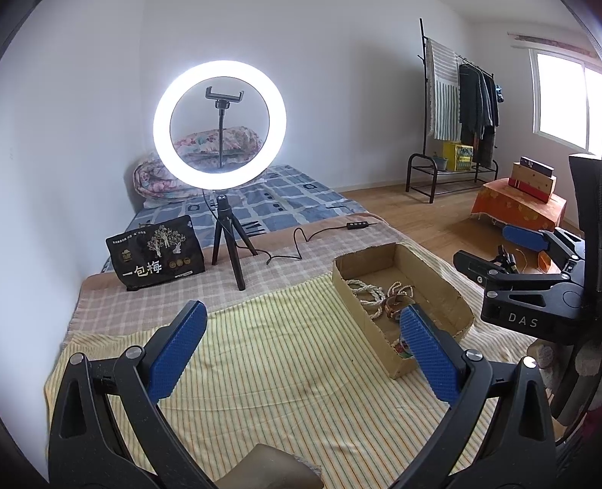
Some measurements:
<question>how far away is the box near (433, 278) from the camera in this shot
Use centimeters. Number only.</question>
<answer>39.8</answer>
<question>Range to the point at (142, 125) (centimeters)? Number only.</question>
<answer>116.8</answer>
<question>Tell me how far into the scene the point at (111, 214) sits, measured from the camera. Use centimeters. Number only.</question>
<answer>72.4</answer>
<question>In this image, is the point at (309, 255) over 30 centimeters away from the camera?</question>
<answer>Yep.</answer>
